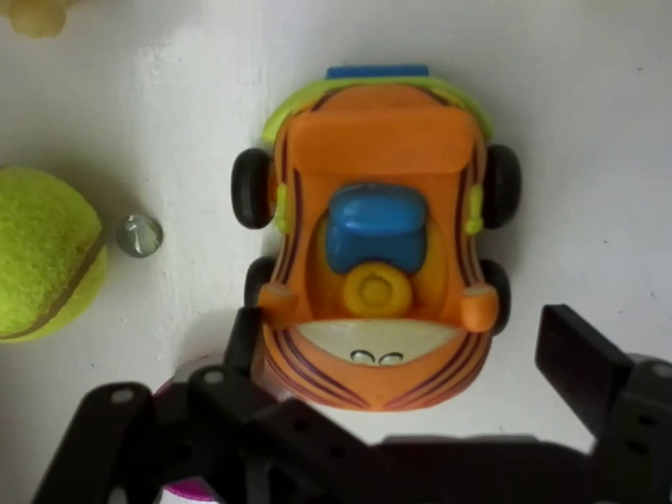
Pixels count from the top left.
From where the picture was taken, the tennis ball at (4, 255) is about 6.1 inches away.
The spot at pixel (432, 173) appears at a camera distance of 5.7 inches.
Of the spot at pixel (388, 115) and the spot at pixel (346, 26), the more remote from the camera is the spot at pixel (346, 26).
Taking the spot at pixel (441, 96) as the reference, the spot at pixel (100, 80) is farther away by 1.5 inches.
The segment joining the spot at pixel (100, 80) and the tennis ball at (4, 255) has a length of 3.0 inches.
